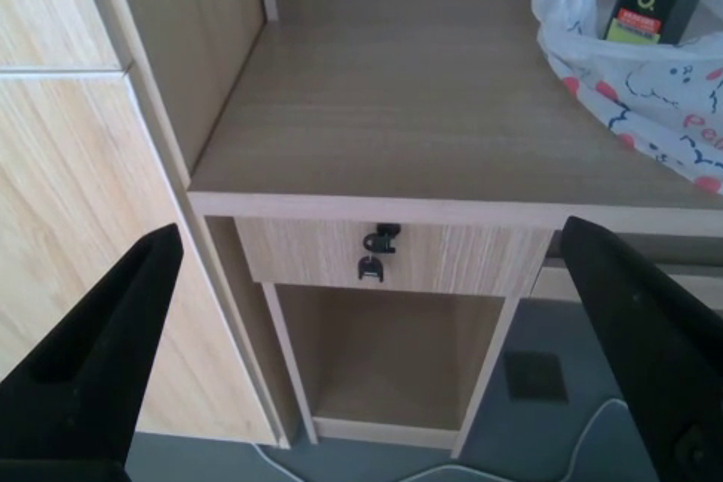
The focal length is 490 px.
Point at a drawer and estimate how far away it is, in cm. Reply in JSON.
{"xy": [453, 258], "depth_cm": 44.1}
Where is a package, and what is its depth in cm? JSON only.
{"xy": [695, 100], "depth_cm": 34.4}
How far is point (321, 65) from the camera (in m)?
0.502
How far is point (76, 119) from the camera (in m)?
0.353
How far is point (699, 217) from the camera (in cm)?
35.8
